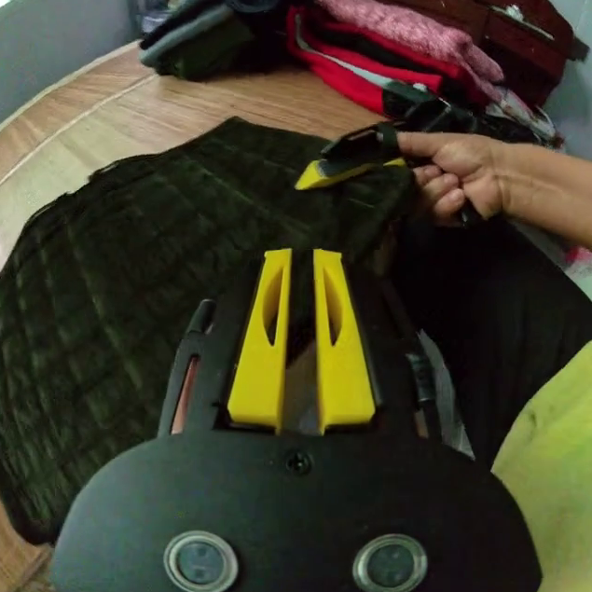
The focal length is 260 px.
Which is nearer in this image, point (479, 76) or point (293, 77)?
point (479, 76)

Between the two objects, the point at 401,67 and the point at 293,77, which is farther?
the point at 293,77

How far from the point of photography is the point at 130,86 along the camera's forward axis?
0.797 m

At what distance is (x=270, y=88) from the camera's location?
0.749m

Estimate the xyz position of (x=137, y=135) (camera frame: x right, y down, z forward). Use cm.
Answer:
(-49.1, -47.2, 61.9)

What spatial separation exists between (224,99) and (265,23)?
0.534m

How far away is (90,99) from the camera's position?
2.524 feet

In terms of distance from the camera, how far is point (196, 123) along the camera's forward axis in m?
0.639

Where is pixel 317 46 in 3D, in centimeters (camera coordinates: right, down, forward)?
(9.3, -104.9, 79.2)

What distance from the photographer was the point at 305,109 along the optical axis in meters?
0.675

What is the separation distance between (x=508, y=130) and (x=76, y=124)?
1.844m

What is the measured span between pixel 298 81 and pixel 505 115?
0.952m

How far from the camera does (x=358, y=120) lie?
0.647 m

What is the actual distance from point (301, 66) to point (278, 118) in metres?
0.540

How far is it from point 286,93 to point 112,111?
68.3 centimetres

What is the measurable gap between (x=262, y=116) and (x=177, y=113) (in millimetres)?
298

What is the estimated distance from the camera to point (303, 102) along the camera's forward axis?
700 mm

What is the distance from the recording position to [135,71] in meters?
0.890

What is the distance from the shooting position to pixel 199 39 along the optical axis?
0.673 m

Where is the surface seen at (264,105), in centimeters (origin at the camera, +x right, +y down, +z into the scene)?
(-10.2, -59.0, 68.3)
